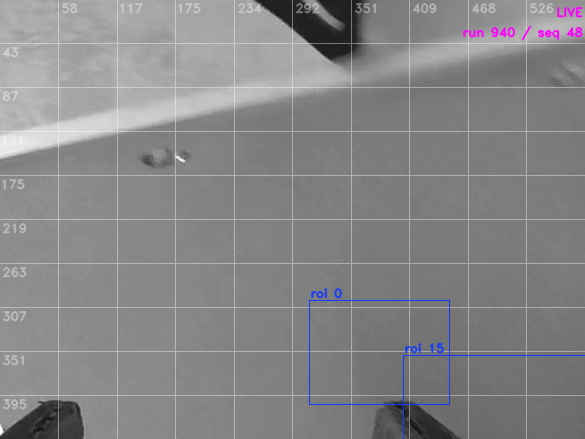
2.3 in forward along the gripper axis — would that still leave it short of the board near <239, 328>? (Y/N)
Y

